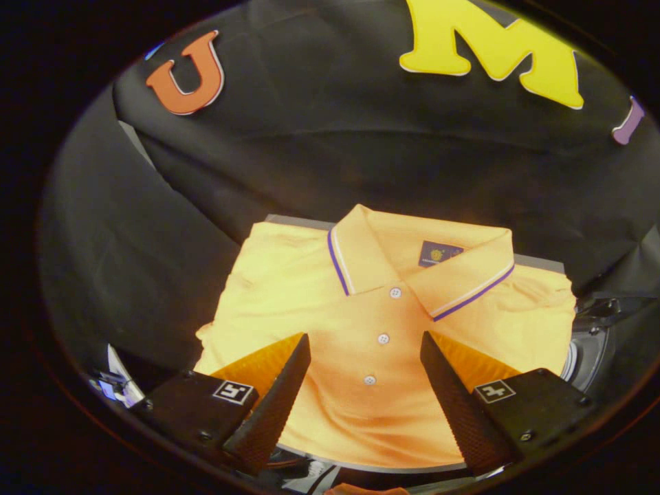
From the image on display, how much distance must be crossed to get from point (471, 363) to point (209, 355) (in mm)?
231

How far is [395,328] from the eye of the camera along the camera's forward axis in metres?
0.148

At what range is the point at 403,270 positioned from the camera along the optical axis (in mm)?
174

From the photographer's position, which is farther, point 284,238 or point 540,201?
point 540,201

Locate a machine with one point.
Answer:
(586,361)

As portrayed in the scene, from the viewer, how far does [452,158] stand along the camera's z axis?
17.34 inches

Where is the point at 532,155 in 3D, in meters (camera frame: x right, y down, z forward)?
(0.482, -0.276, 0.321)

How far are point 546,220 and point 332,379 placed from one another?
88.6cm

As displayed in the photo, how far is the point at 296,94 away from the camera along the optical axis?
364mm

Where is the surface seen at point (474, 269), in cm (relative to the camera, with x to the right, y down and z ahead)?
(11.2, 2.0, 14.6)

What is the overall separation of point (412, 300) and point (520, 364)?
123mm

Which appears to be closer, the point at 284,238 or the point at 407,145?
the point at 284,238

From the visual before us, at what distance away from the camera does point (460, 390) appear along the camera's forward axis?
0.062 m

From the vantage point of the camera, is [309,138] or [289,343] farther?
[309,138]

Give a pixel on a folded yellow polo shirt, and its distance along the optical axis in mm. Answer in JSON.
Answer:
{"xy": [383, 324], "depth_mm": 151}

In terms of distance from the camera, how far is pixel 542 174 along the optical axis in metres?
0.356

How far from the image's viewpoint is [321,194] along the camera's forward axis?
0.714 meters

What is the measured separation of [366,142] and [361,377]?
20.55 inches

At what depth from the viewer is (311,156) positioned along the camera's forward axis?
1.824 ft
